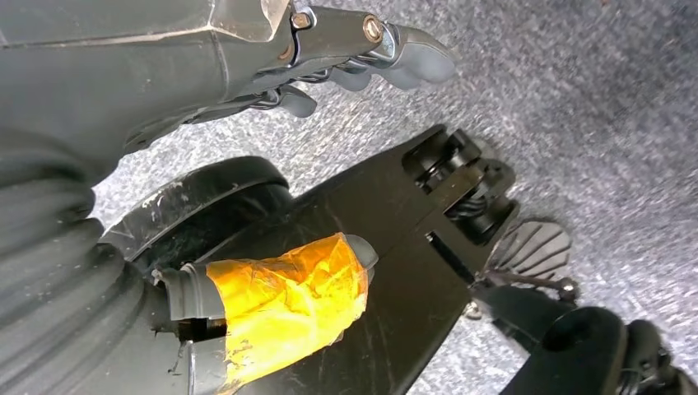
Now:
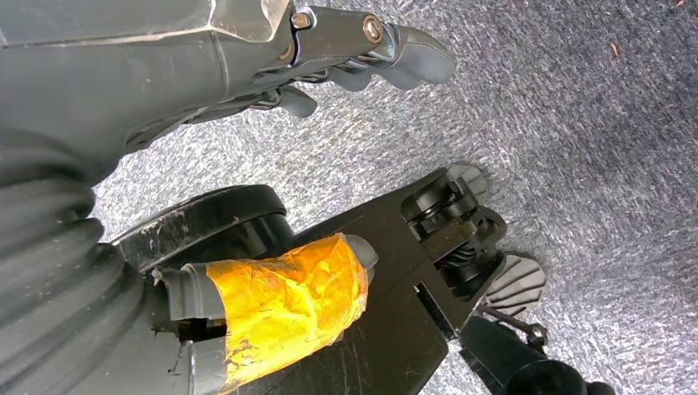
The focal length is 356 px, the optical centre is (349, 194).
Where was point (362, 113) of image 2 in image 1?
[359, 106]
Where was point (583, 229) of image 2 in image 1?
[601, 183]
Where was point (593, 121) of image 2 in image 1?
[593, 72]
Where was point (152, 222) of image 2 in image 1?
[152, 195]
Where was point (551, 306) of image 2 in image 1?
[581, 268]
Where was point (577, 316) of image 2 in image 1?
[610, 274]
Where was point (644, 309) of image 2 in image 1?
[680, 256]
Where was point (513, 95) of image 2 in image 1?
[506, 60]
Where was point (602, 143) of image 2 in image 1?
[606, 92]
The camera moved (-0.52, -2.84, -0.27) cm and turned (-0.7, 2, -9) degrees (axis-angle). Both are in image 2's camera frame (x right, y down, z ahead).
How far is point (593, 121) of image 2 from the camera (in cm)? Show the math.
Same point in image 1: (593, 72)
Lens distortion: small
Corrected for the turn = (593, 72) rotated by (0.7, -2, 9) degrees = (592, 108)
Disparity in y = 108 - 121 = -13 px
Pixels from centre = 108 - 194 = -86 px
Depth = (focal length × move down - pixels from centre × move ahead) / disparity = (356 × (-2.84) - (-86) × (-0.27)) / (-13) = (-1011.04 - 23.22) / (-13) = -1034.26 / (-13) = 79.6 cm
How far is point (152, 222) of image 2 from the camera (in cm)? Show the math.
Same point in image 1: (152, 195)
Lens distortion: small
Corrected for the turn = (152, 195) rotated by (0.7, -2, 9) degrees = (138, 158)
Disparity in y = 158 - 222 = -64 px
Pixels from centre = 158 - 194 = -36 px
Depth = (focal length × move down - pixels from centre × move ahead) / disparity = (356 × (-2.84) - (-36) × (-0.27)) / (-64) = (-1011.04 - 9.72) / (-64) = -1020.76 / (-64) = 15.9 cm
